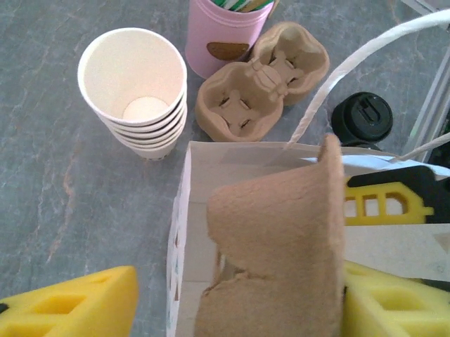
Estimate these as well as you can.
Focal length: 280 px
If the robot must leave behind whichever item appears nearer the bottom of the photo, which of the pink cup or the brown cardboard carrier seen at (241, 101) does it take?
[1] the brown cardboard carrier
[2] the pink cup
2
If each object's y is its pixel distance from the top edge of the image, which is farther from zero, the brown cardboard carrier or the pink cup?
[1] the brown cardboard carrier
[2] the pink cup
1
